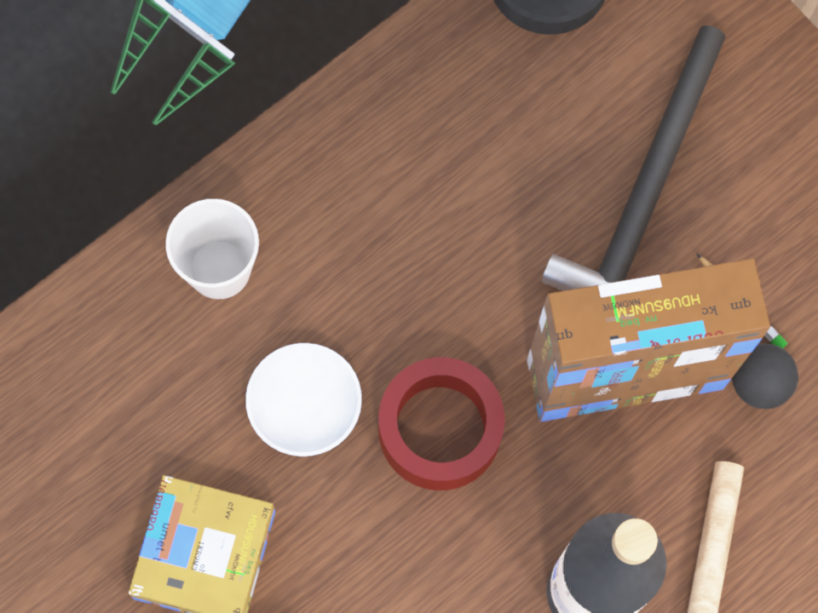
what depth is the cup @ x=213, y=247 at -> 175 cm
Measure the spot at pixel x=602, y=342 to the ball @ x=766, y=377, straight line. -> 23 cm
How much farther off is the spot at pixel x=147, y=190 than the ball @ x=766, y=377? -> 62 cm
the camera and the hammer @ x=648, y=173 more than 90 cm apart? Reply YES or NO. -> YES
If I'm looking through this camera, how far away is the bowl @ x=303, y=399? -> 172 cm
